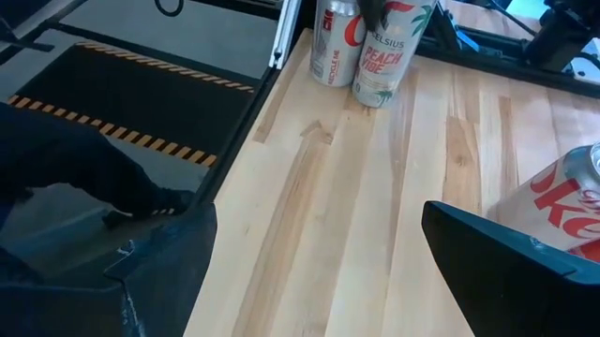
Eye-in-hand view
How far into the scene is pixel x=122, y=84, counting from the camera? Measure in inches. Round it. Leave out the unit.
62
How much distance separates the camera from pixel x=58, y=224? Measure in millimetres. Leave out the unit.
1149
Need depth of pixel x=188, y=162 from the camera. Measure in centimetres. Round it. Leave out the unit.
133
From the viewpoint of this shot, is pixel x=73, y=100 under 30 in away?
No.
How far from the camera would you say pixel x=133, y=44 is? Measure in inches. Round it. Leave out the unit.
69
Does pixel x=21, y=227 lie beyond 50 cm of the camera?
Yes.
